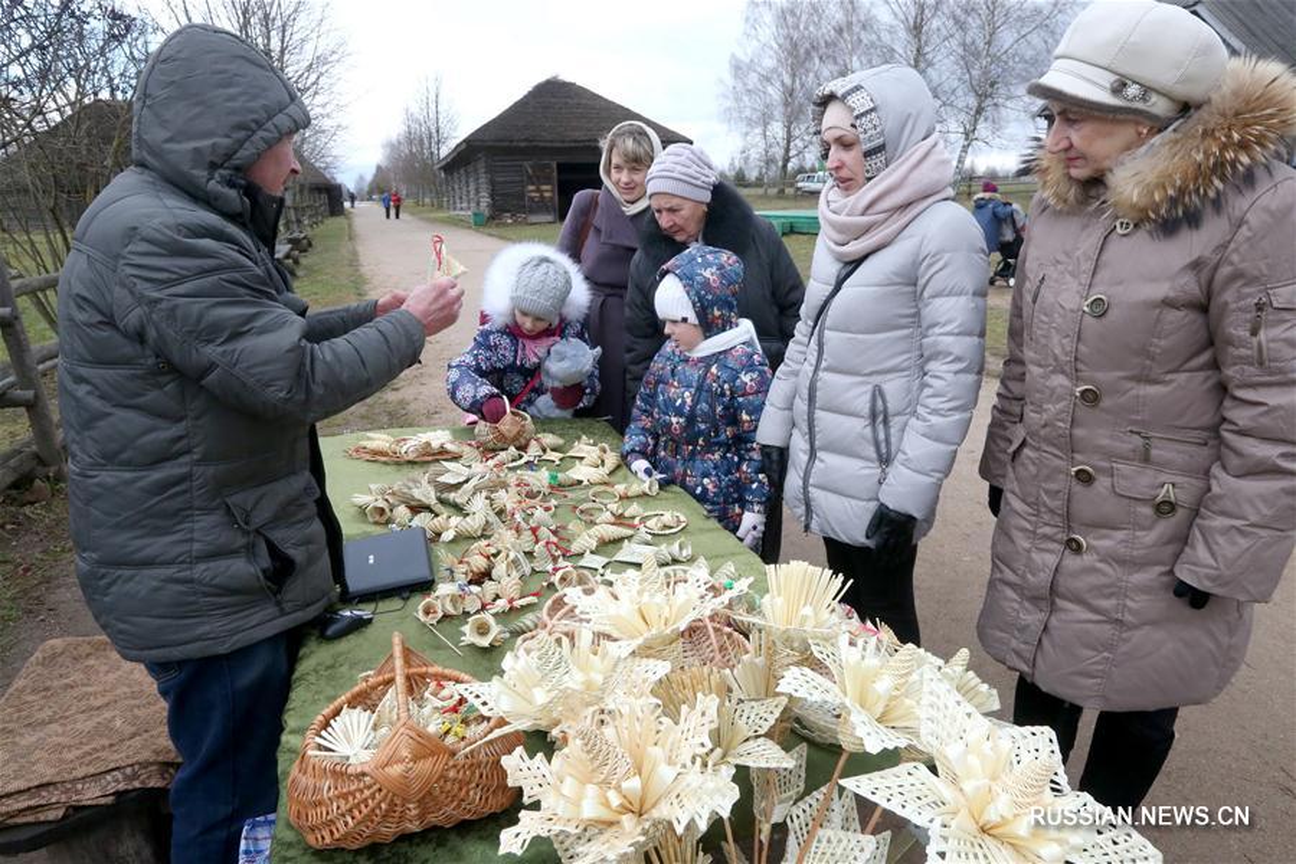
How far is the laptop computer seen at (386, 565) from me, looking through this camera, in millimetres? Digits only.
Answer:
2197
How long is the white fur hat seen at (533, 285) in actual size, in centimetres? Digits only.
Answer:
34.7
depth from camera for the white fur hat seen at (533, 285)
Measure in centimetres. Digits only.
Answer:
297.5
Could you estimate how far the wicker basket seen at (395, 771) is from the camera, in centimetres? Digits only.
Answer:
133.0
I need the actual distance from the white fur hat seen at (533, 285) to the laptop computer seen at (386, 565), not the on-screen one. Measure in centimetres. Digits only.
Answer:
113.5
